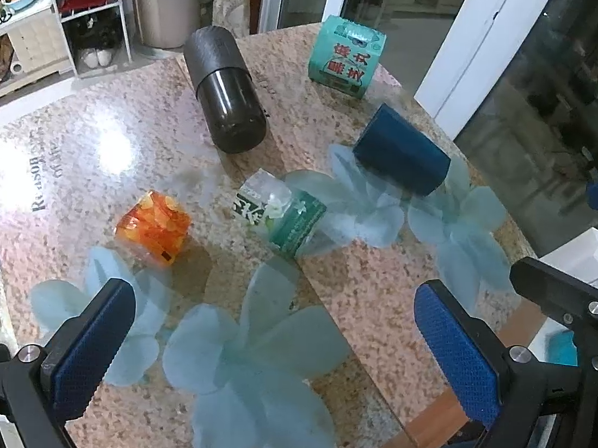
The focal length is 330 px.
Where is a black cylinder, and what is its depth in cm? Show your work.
Location: (224, 91)
Opposite edges: (197, 99), (251, 79)
Span in pixels = sqrt((251 - 197)**2 + (99 - 79)**2) = 58 px
Real span ~ 6.9 cm
Depth = focal length * real span / span in pixels = 330 * 6.9 / 58 = 39.3 cm
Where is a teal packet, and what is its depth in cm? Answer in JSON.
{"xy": [345, 55], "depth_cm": 42.7}
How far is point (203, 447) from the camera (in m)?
0.237
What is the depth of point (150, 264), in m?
0.324
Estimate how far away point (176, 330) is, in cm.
29.4
